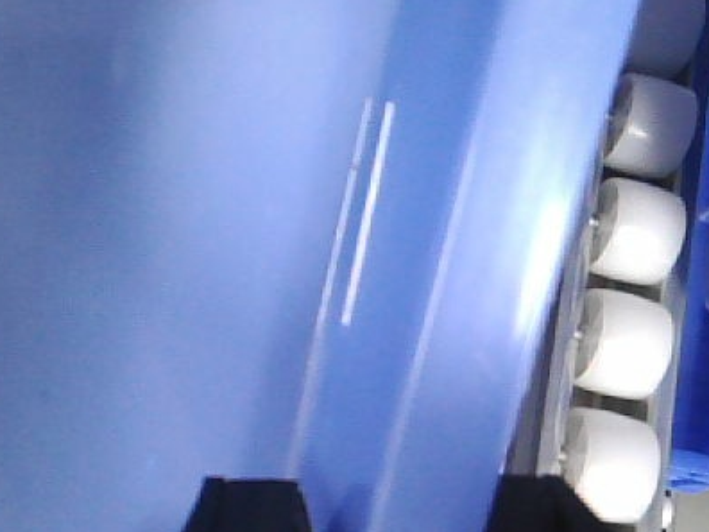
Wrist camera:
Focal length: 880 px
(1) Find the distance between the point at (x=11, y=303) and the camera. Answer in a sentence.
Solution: The distance between the camera and the point at (x=11, y=303) comes out to 8.2 inches.
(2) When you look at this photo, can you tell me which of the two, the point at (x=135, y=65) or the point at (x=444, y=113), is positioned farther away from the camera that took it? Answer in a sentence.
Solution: Depth comparison of the point at (x=135, y=65) and the point at (x=444, y=113): the farther is the point at (x=135, y=65).
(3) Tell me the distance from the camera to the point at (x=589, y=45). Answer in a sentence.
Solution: Measured from the camera, the point at (x=589, y=45) is 4.2 inches away.
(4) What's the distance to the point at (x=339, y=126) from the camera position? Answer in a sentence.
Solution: The point at (x=339, y=126) lies at roughly 7.9 inches from the camera.
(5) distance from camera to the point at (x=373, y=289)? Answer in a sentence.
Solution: The picture puts the point at (x=373, y=289) at a depth of 5.3 inches.
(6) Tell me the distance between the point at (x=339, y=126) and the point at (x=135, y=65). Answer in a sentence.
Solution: The point at (x=135, y=65) lies at a distance from the point at (x=339, y=126) of about 2.2 inches.
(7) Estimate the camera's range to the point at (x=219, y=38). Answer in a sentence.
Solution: The camera is separated from the point at (x=219, y=38) by 8.5 inches.
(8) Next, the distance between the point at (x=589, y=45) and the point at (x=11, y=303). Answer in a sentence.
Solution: The point at (x=589, y=45) and the point at (x=11, y=303) are 6.0 inches apart.
